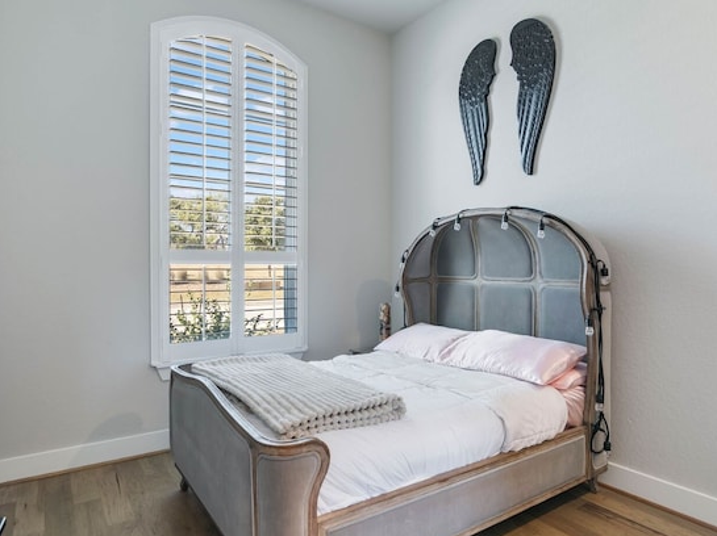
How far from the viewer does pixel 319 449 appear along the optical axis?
1.37 meters

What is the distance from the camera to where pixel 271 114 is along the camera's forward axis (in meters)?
3.30

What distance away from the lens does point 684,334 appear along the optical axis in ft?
7.20

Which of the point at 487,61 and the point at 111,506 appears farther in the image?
the point at 487,61

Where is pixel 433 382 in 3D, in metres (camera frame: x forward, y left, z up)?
(2.29, -0.38, -0.58)

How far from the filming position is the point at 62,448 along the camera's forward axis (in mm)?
2588

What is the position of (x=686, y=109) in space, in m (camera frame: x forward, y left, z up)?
(2.19, -1.55, 0.75)

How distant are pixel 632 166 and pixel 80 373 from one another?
3.27 m

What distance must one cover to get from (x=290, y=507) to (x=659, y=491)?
195 centimetres

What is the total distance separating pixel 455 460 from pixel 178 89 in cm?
269

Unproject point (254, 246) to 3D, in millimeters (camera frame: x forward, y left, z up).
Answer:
(3227, 736, 153)

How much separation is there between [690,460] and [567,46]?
7.49 feet

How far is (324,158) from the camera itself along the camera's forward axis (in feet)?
11.8

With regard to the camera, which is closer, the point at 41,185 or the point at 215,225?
the point at 41,185

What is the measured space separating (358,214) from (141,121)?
67.7 inches

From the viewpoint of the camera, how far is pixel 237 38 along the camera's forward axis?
10.3 ft

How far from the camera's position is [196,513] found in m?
2.16

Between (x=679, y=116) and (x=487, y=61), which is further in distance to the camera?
(x=487, y=61)

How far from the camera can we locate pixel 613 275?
245cm

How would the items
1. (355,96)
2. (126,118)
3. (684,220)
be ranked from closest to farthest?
(684,220)
(126,118)
(355,96)

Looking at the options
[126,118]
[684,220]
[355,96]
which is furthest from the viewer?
[355,96]

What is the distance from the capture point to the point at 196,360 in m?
3.00

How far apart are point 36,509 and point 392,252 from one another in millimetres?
2897
